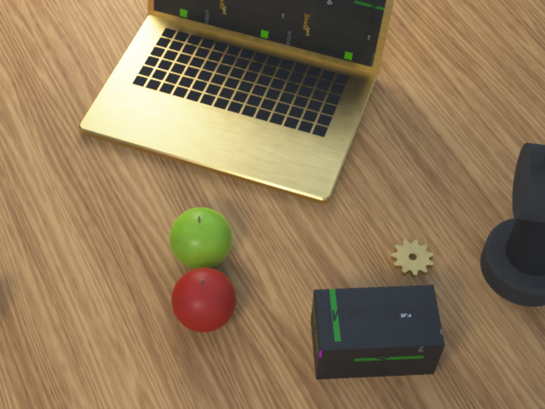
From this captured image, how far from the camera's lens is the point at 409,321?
2.959ft

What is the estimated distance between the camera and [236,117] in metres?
1.133

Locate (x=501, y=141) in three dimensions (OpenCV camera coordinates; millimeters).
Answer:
(291, -80, 1132)

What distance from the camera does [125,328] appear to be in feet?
3.180

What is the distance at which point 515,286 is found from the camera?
97.0cm

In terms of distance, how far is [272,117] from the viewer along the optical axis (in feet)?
3.716

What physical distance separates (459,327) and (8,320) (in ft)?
1.616

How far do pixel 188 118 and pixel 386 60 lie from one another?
0.940 feet

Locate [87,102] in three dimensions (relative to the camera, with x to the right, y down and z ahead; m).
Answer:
(-0.241, -0.132, 1.159)

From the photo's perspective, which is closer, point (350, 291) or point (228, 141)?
point (350, 291)

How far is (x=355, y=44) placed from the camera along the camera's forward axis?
1.165m

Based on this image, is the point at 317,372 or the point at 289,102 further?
the point at 289,102

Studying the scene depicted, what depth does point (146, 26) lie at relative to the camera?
1226 mm

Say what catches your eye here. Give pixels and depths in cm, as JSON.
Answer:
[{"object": "gear", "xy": [410, 264], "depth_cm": 101.4}, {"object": "box", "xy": [375, 331], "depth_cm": 89.5}]

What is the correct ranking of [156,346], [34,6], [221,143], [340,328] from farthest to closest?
[34,6]
[221,143]
[156,346]
[340,328]

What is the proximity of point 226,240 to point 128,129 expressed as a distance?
232mm

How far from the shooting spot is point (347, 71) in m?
1.183

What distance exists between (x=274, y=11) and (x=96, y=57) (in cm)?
24.9
